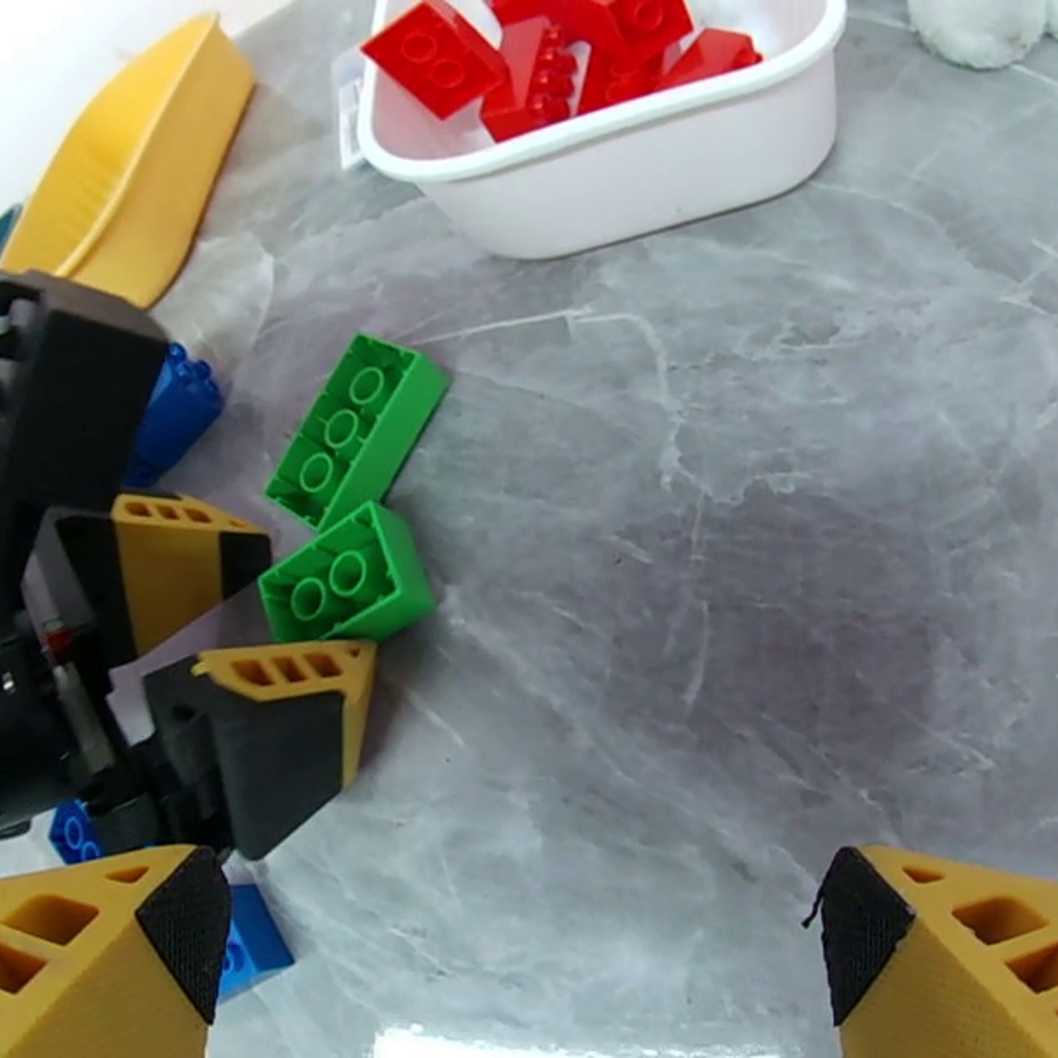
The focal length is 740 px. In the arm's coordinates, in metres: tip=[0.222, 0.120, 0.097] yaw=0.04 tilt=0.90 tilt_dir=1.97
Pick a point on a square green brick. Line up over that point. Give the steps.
Square green brick: at (357, 582)
Going straight down, the gripper lands at: (676, 844)
Error right in the picture ~ -0.087 m
Error up in the picture ~ 0.076 m
Picture right, in the arm's axes = (cos(yaw), sin(yaw)) = (cos(0.04), sin(0.04)) = (0.999, 0.040)
Picture up, in the arm's axes = (-sin(yaw), cos(yaw)) = (-0.040, 0.999)
Move = error right * picture right + error up * picture up = -0.087 * (0.999, 0.040) + 0.076 * (-0.040, 0.999) = (-0.090, 0.072) m
Goal = tip + move = (0.222, 0.120) + (-0.090, 0.072) = (0.132, 0.192) m
Distance to move = sqrt((-0.090)**2 + 0.072**2) = 0.115 m
Already lined up (within 0.02 m)? 0.115 >= 0.02, so no
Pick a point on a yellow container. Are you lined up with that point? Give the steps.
Yellow container: at (110, 218)
Going straight down, the gripper lands at: (676, 844)
Error right in the picture ~ -0.227 m
Error up in the picture ~ 0.258 m
Picture right, in the arm's axes = (cos(yaw), sin(yaw)) = (cos(0.04), sin(0.04)) = (0.999, 0.040)
Picture up, in the arm's axes = (-sin(yaw), cos(yaw)) = (-0.040, 0.999)
Move = error right * picture right + error up * picture up = -0.227 * (0.999, 0.040) + 0.258 * (-0.040, 0.999) = (-0.237, 0.249) m
Goal = tip + move = (0.222, 0.120) + (-0.237, 0.249) = (-0.015, 0.369) m
Distance to move = sqrt((-0.237)**2 + 0.249**2) = 0.344 m
Lined up (within 0.02 m)? 0.344 >= 0.02, so no
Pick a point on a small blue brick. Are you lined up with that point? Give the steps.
Small blue brick: at (187, 402)
Going straight down, the gripper lands at: (676, 844)
Error right in the picture ~ -0.183 m
Error up in the picture ~ 0.161 m
Picture right, in the arm's axes = (cos(yaw), sin(yaw)) = (cos(0.04), sin(0.04)) = (0.999, 0.040)
Picture up, in the arm's axes = (-sin(yaw), cos(yaw)) = (-0.040, 0.999)
Move = error right * picture right + error up * picture up = -0.183 * (0.999, 0.040) + 0.161 * (-0.040, 0.999) = (-0.189, 0.154) m
Goal = tip + move = (0.222, 0.120) + (-0.189, 0.154) = (0.033, 0.274) m
Distance to move = sqrt((-0.189)**2 + 0.154**2) = 0.244 m
Lined up (within 0.02 m)? 0.244 >= 0.02, so no
